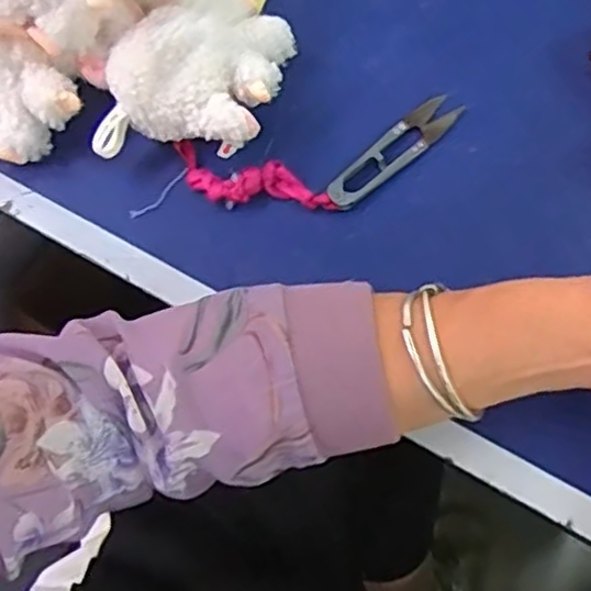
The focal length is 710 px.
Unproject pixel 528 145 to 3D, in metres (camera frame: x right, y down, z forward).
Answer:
(0.145, -0.093, 0.432)

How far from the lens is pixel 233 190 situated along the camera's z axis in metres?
0.418

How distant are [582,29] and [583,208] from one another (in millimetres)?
124

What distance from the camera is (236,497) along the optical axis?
1.814 ft

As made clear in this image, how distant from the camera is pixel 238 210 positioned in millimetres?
428

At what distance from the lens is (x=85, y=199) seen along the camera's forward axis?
0.436 m

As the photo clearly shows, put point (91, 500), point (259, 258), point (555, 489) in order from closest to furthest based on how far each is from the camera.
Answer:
point (91, 500), point (555, 489), point (259, 258)

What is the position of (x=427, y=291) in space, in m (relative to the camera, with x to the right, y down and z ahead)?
(0.064, -0.002, 0.347)

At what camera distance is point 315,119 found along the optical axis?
0.439 meters

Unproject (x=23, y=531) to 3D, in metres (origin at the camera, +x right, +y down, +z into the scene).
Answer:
(-0.108, 0.092, 0.302)

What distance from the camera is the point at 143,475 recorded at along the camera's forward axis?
34.7cm

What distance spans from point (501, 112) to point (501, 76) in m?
0.026

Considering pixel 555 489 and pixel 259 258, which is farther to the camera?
pixel 259 258

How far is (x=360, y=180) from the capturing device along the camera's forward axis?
0.425 m

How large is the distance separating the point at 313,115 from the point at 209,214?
0.297 feet

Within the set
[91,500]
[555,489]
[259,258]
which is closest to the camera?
[91,500]

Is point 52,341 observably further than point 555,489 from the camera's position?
No

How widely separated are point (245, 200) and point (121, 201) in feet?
0.250

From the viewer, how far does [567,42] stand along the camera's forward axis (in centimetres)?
44.3

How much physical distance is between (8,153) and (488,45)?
0.309m

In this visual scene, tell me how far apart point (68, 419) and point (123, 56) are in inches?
7.87

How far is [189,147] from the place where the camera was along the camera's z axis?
1.410 ft

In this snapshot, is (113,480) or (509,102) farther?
(509,102)
